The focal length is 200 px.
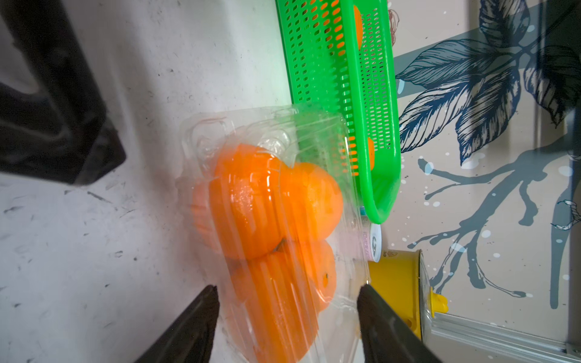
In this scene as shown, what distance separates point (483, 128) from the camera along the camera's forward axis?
425 millimetres

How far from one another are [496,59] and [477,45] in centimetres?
4.2

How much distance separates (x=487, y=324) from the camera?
51.4cm

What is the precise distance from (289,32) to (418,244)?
57.7cm

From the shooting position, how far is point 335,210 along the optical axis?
0.169m

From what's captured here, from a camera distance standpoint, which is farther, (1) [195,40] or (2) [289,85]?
(2) [289,85]

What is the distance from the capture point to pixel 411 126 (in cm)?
48.8

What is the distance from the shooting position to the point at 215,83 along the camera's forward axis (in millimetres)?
175

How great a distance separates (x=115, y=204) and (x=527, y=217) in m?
0.680

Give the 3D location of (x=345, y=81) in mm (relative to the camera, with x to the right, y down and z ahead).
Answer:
(65, -105, 236)

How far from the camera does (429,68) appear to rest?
44.0cm

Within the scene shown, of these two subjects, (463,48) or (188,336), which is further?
(463,48)

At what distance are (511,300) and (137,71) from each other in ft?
2.573

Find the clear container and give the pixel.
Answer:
(204, 132)

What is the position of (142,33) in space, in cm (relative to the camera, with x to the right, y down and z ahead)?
(-9.5, -8.8, 13.2)

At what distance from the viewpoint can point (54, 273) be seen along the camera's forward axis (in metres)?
0.096

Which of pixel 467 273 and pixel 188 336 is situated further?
pixel 467 273

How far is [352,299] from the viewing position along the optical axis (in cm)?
34.2

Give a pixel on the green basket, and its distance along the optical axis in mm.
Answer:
[317, 63], 246 mm
